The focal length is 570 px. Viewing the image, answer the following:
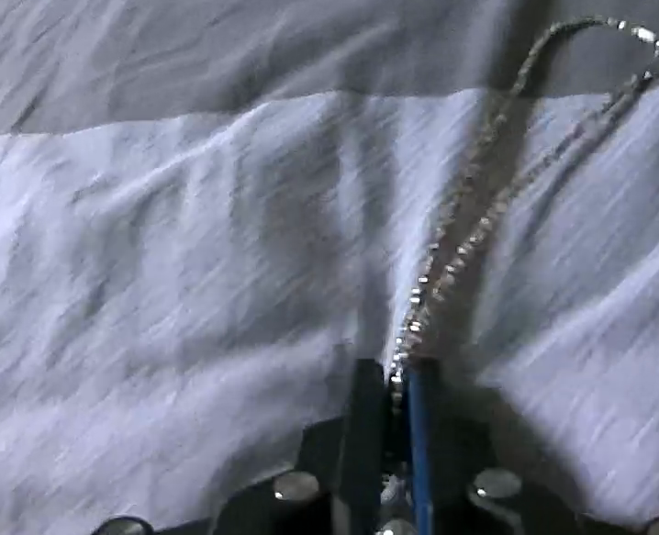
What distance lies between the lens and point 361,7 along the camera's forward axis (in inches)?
7.26

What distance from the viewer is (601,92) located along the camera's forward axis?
13.8 cm

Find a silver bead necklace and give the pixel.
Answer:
(500, 179)

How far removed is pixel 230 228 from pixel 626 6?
14.3 cm

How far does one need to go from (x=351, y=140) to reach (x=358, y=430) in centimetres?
8.4

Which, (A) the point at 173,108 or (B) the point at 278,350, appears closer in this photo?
(B) the point at 278,350

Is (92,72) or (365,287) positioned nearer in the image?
(365,287)

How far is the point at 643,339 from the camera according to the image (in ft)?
0.340

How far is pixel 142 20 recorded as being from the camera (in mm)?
233

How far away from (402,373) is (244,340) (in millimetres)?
39

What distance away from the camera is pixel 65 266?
0.537 ft

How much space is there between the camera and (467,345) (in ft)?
0.385

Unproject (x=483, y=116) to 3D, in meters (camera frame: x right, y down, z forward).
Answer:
(0.041, -0.041, 0.145)

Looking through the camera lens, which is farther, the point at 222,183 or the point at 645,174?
the point at 222,183

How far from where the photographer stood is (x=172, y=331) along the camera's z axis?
0.139 metres

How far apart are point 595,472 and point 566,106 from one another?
0.096 m

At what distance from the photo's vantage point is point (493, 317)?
119 mm

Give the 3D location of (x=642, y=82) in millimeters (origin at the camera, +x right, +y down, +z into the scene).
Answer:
(87, -52, 135)
